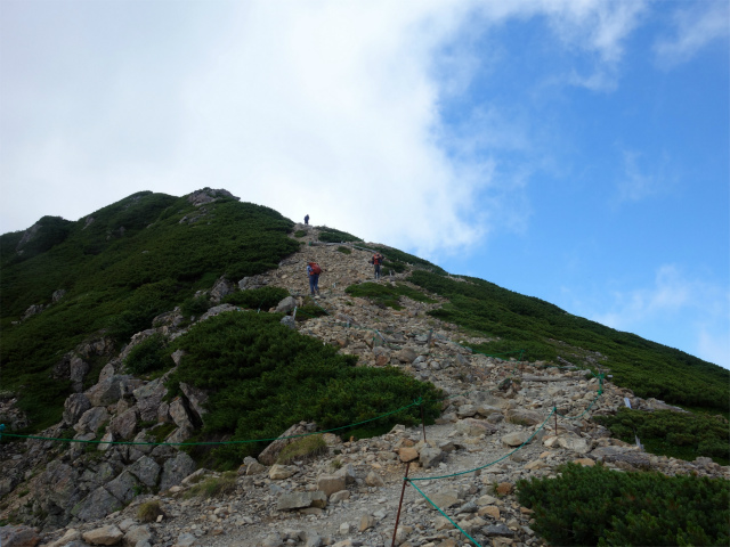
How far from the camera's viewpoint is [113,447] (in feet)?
36.8

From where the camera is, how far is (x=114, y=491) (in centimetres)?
961

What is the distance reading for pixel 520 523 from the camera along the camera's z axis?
5355mm

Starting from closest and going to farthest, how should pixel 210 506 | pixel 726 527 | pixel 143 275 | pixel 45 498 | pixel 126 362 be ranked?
pixel 726 527
pixel 210 506
pixel 45 498
pixel 126 362
pixel 143 275

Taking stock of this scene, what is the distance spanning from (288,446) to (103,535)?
344 cm

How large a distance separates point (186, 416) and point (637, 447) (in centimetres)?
1085

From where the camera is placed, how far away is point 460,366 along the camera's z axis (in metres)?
13.6

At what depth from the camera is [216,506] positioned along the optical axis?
23.7 feet

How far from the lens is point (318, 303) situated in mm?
18547

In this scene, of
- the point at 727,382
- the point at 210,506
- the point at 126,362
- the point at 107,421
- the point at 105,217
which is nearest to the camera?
the point at 210,506

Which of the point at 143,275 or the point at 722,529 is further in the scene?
the point at 143,275

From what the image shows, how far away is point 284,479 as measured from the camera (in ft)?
25.6

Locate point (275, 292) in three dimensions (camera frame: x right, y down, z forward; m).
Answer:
(-4.32, 0.91, 19.73)

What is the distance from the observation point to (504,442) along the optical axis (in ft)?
27.3

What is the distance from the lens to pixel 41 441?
45.4 ft

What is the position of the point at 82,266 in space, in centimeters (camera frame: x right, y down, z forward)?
(-2483, -65, 3600)

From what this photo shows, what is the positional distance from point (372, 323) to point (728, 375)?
937 inches

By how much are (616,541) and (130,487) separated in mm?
9977

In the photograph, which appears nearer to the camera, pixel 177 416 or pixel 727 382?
pixel 177 416

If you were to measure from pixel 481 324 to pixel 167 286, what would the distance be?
18385 mm

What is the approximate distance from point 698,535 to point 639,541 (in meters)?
0.54

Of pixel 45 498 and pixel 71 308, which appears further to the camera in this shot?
pixel 71 308

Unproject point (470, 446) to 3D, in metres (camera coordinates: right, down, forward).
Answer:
(2.18, 3.58, 8.47)
